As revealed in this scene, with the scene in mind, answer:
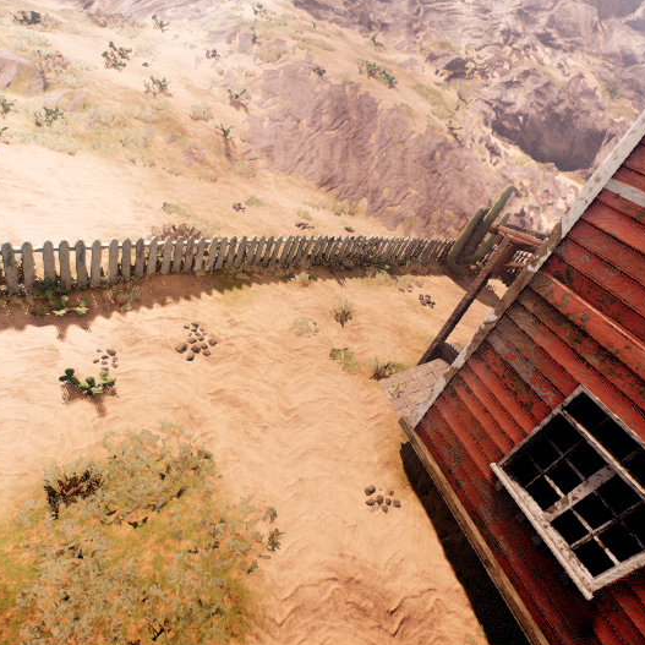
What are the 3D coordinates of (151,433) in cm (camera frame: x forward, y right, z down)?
(547, -241, 156)

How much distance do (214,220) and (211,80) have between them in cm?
895

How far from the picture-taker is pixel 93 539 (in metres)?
4.22

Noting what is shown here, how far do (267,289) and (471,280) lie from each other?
8.82 m

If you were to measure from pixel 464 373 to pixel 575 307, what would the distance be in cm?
164

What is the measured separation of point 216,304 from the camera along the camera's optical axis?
813 cm

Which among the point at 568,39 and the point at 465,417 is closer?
the point at 465,417

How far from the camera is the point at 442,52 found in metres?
25.1

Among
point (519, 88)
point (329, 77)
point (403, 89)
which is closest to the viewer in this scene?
point (329, 77)

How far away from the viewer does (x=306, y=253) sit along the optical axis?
1040cm

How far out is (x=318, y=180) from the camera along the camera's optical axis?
1592 cm

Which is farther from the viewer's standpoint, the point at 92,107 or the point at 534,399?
the point at 92,107

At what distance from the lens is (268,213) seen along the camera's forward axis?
1261cm

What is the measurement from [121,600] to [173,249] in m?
6.39

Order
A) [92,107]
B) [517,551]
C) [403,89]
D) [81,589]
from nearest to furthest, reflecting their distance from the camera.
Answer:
[81,589] < [517,551] < [92,107] < [403,89]

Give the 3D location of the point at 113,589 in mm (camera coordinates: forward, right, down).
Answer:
(3947, -2133, 2714)

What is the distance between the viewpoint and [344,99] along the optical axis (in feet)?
57.7

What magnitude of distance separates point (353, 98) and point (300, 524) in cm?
1799

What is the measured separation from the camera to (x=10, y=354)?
567 centimetres

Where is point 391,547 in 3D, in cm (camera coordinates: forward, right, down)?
(542, 94, 311)

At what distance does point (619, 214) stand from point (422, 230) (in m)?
12.1

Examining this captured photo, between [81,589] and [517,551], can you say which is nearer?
[81,589]

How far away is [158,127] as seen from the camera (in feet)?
42.8
